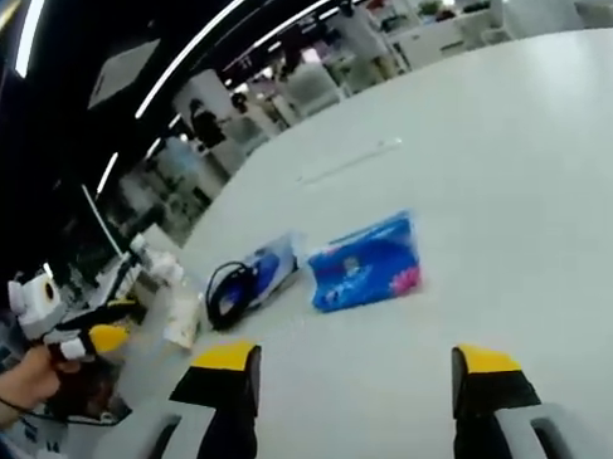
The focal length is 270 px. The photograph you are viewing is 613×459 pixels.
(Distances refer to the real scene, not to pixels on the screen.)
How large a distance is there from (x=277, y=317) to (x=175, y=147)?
12.869 ft

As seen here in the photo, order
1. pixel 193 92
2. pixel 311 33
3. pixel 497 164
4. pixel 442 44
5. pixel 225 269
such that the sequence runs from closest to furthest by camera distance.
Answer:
pixel 497 164 < pixel 225 269 < pixel 442 44 < pixel 311 33 < pixel 193 92

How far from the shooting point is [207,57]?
3879mm

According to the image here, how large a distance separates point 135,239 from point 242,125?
8.764 feet

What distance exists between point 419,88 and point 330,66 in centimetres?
270.5

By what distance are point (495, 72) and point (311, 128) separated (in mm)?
663

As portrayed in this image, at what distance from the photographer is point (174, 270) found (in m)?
0.463

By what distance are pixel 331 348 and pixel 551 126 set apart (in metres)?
0.427

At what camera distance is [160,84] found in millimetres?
3761

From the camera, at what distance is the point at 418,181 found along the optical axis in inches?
13.73

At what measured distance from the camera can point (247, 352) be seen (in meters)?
0.090

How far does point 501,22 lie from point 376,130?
284.1 centimetres

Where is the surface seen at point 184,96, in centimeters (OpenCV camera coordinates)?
(-238.6, -242.4, 416.6)

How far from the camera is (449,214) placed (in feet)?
0.890

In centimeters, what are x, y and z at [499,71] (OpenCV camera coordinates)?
(46.7, -40.6, 44.9)

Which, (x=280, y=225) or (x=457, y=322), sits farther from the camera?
(x=280, y=225)

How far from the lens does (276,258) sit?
406 millimetres

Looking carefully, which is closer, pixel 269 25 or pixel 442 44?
pixel 442 44

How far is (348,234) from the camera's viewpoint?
1.186ft

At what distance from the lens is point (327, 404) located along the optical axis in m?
0.205

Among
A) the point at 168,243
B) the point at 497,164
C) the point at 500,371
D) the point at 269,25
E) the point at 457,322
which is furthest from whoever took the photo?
the point at 269,25

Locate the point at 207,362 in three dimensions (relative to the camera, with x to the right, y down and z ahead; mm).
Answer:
(-36, 45, 79)

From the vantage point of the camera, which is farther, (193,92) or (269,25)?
(193,92)
